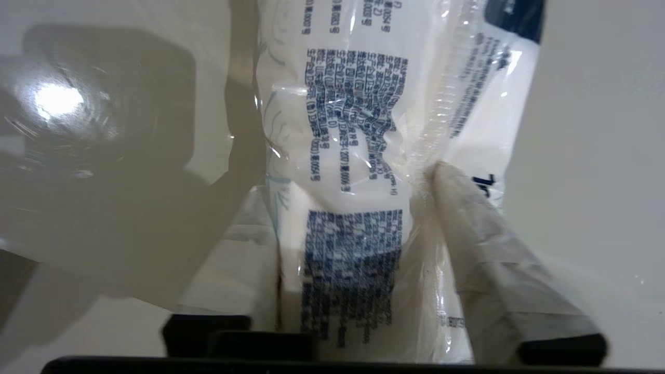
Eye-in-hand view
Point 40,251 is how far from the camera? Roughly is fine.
approximately 12 in
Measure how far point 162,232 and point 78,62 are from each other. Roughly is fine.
approximately 7 in
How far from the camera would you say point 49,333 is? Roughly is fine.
approximately 12 in
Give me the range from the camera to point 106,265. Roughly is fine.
approximately 13 in
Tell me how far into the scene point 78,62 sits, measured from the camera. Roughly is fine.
approximately 11 in
